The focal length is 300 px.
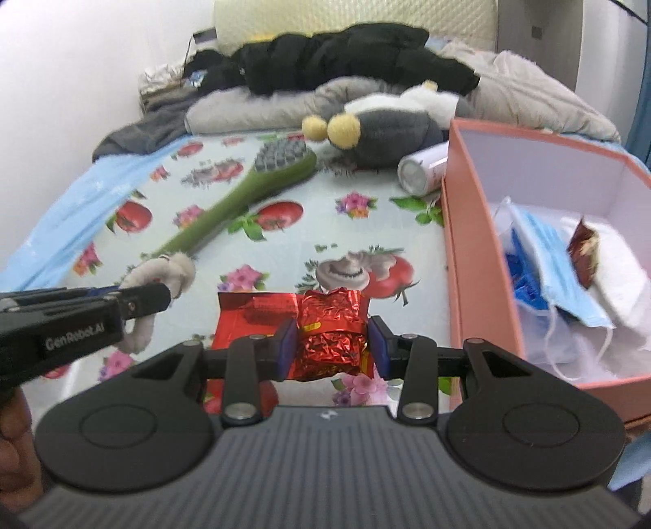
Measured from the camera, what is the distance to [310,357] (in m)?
0.134

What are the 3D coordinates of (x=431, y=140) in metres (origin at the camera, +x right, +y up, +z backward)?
(0.162, 0.177, -0.443)

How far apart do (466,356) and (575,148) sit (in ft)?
1.316

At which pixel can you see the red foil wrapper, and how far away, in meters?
(332, 334), 0.138 meters

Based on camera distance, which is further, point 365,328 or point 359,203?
point 359,203

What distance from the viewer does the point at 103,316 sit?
101mm

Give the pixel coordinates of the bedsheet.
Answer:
(285, 227)

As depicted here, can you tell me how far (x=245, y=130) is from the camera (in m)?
0.654

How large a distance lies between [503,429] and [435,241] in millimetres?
317

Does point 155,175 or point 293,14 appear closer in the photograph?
point 155,175

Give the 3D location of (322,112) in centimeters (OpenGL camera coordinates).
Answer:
(-1.8, 30.5, -61.5)

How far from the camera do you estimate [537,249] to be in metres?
0.201

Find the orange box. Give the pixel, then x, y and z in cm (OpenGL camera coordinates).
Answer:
(468, 252), at (11.0, -0.1, -22.3)

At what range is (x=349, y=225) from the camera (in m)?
0.379

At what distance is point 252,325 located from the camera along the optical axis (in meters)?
0.158

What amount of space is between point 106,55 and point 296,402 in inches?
74.75

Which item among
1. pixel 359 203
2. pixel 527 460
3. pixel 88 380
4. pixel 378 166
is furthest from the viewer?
pixel 378 166

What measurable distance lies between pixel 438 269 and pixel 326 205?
0.180 m

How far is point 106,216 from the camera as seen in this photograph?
1.437 feet

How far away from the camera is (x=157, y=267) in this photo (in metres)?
0.180
